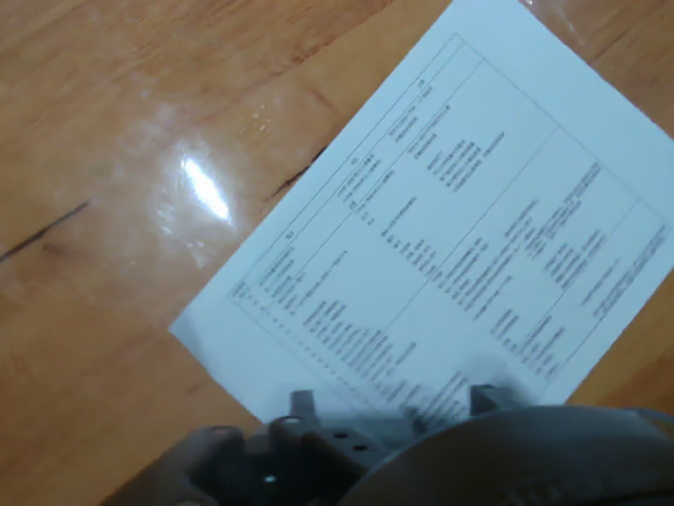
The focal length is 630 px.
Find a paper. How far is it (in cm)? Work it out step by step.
Location: (465, 250)
Edges: (326, 411), (609, 86)
Apparent size = sqrt((609 - 326)**2 + (411 - 86)**2) = 431 px
True size ~ 27.0 cm
Distance from the camera = focal length * true size / apparent size = 630 * 27.0 / 431 = 39.5 cm
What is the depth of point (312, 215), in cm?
38.5
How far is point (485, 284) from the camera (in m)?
0.39
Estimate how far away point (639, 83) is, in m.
0.41
